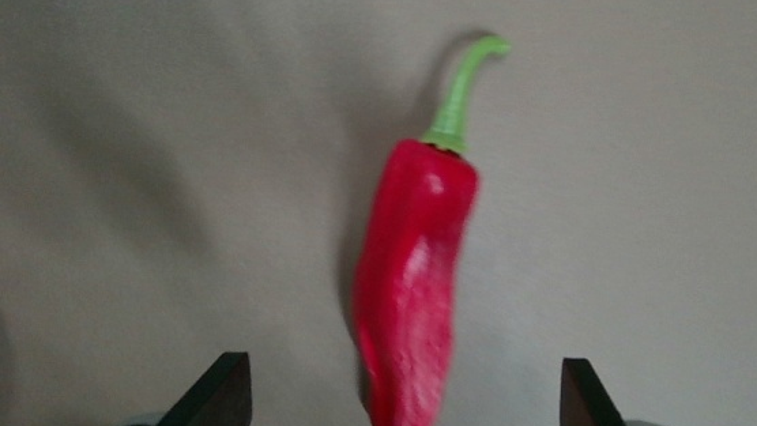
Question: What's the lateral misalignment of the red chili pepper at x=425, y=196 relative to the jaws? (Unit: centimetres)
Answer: Estimate: 0.6 cm right.

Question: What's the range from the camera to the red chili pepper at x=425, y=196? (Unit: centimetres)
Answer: Looks like 17.4 cm.

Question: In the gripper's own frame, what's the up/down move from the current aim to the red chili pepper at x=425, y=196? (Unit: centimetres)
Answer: It's 5.8 cm up.

